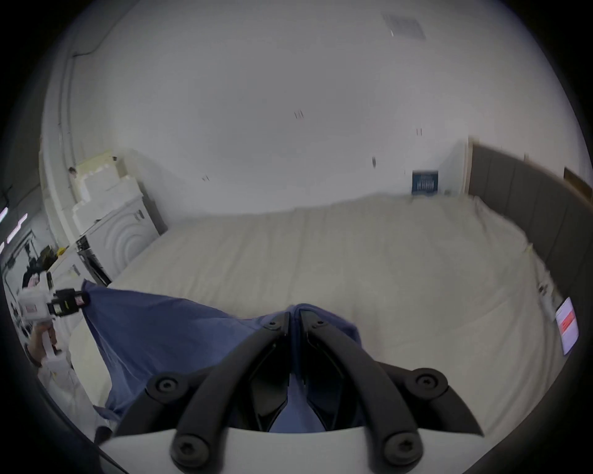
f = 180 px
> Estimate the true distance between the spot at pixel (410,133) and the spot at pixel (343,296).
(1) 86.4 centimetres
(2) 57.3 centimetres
(1) 86.4 centimetres
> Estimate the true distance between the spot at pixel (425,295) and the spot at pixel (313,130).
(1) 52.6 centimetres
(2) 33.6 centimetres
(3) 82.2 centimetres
(3) 82.2 centimetres
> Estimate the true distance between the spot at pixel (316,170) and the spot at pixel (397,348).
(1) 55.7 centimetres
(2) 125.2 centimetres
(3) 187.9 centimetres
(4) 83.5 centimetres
(4) 83.5 centimetres
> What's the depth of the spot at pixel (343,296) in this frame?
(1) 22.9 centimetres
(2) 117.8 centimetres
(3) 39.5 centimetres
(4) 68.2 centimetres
(3) 39.5 centimetres
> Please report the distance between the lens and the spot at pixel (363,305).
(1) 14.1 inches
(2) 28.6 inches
(1) 14.1 inches
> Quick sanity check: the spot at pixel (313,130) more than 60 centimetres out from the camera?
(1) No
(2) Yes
(2) Yes
